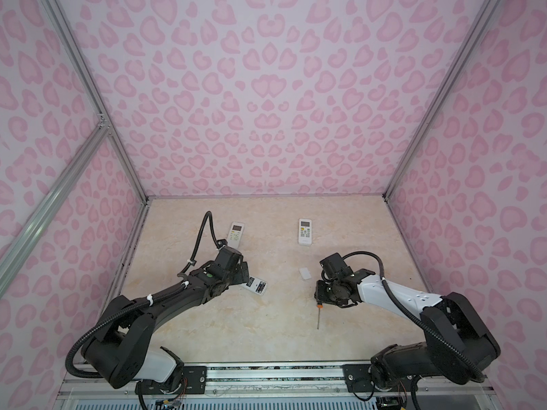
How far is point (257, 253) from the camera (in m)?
1.03
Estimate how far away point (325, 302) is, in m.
0.81
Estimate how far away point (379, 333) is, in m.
0.84
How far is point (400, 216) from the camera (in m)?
1.19
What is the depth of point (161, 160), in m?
1.10
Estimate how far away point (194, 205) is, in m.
1.21
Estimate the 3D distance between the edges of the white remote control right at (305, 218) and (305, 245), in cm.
12.5
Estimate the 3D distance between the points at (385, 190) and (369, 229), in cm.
27.3
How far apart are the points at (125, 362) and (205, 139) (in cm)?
82.6
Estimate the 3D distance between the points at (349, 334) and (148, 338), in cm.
65.6
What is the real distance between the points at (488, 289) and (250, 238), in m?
0.78
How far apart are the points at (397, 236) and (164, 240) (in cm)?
98.6
